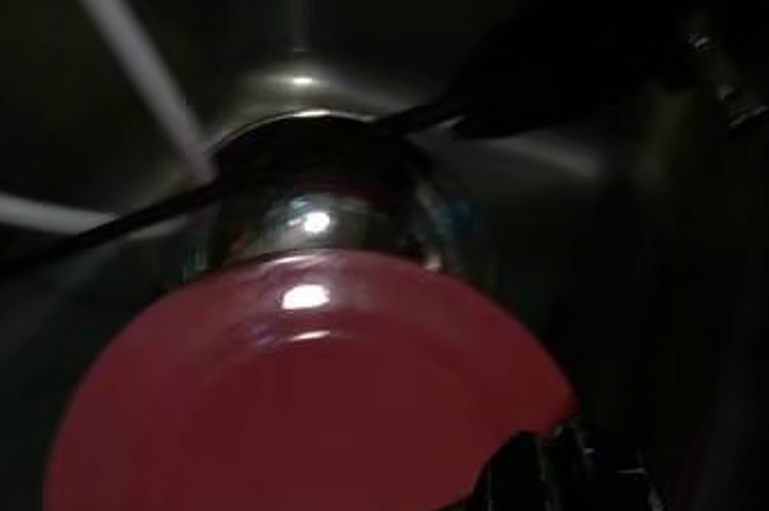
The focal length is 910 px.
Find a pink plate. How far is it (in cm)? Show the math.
Location: (297, 406)
Endpoints: (44, 485), (524, 329)
Apparent size = √((524 − 44)² + (485 − 329)²) = 505 px
Real size ≈ 20.5 cm
Distance = focal length × real size / apparent size = 910 × 20.5 / 505 = 36.9 cm
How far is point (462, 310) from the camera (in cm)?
41.1
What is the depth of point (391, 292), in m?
0.409
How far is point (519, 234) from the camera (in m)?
0.552
